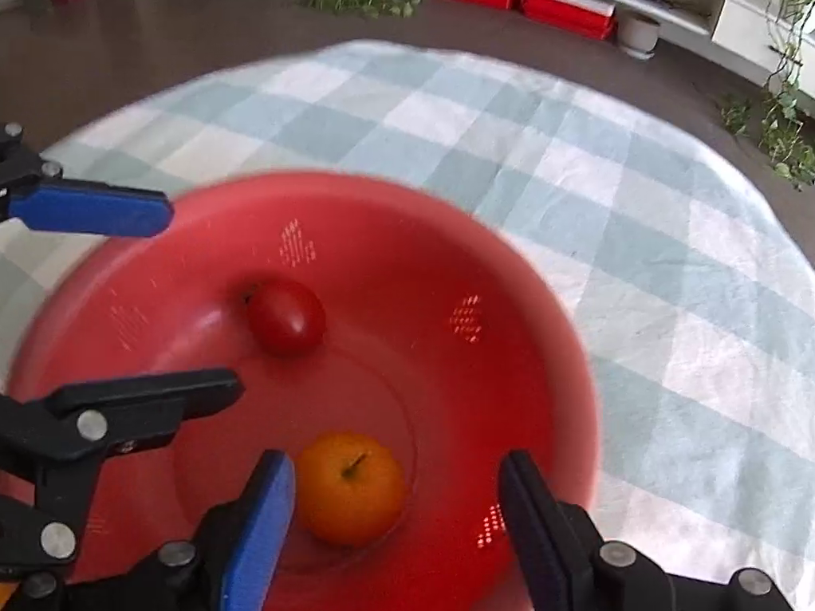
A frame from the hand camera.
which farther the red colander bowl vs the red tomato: The red tomato
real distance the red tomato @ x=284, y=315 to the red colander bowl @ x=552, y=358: 0.10 metres
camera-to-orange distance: 0.15 metres
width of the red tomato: 0.03 metres
